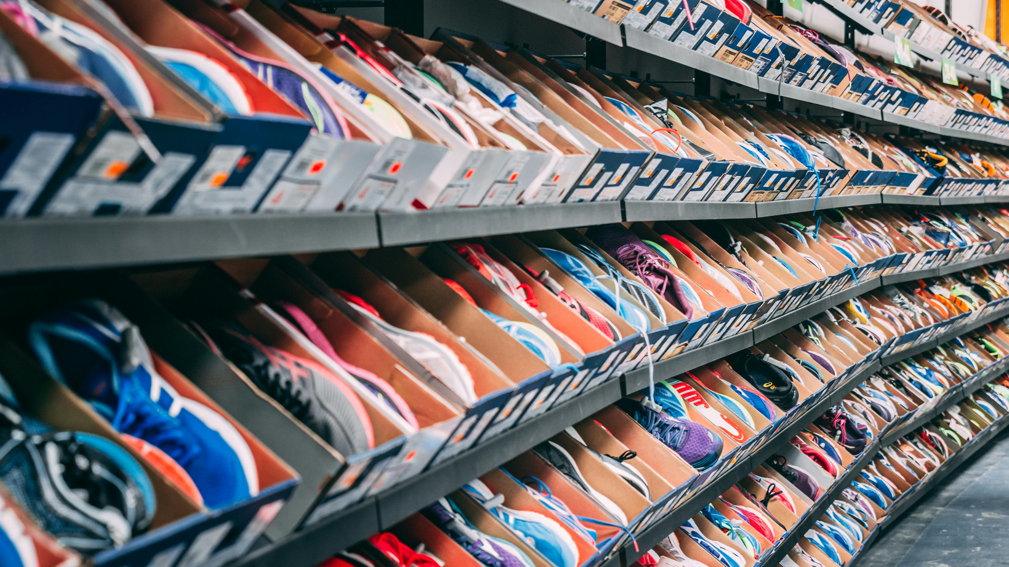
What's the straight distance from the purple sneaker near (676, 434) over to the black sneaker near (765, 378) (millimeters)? Around 548 mm.
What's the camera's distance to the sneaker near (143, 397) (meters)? About 1.121 m.
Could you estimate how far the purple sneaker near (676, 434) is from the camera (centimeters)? The purple sneaker near (676, 434) sits about 204.2 cm away.
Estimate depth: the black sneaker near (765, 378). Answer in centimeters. Roughly 252.2 cm.
